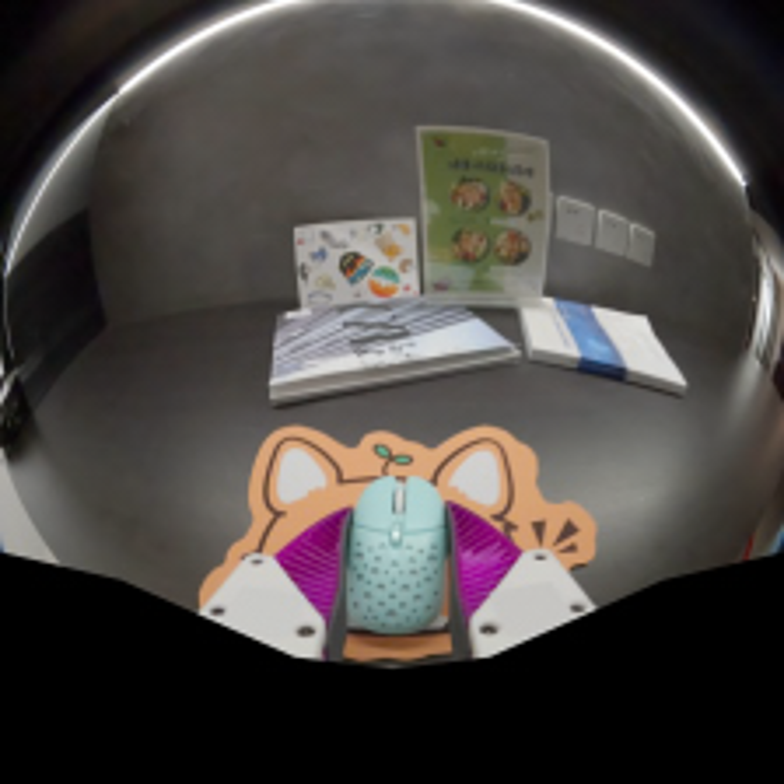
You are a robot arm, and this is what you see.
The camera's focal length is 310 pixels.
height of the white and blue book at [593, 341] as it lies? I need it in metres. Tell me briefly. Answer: It stands 0.03 meters high.
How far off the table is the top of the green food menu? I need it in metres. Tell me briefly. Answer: It reaches 0.31 meters.
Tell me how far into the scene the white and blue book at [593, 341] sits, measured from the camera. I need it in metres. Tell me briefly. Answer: It's roughly 0.38 meters from the lens.
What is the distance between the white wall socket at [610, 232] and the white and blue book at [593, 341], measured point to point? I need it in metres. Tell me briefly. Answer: Just about 0.31 meters.
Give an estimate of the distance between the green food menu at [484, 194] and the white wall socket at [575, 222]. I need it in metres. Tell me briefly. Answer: Somewhere around 0.23 meters.
